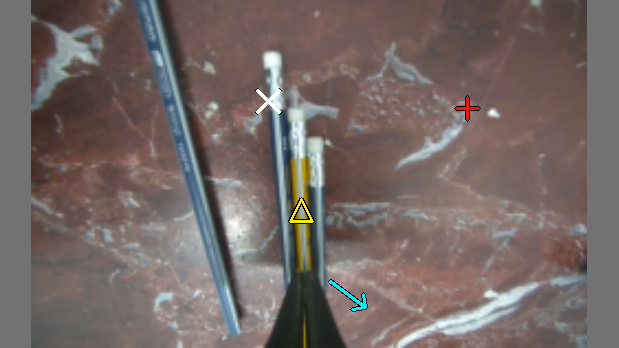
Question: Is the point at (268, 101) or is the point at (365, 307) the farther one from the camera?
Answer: point at (365, 307)

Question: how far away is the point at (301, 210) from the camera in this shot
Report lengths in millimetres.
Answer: 90

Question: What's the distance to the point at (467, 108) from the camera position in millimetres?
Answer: 86

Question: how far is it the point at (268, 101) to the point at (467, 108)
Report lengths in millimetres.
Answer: 87

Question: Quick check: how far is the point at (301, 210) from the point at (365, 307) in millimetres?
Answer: 74

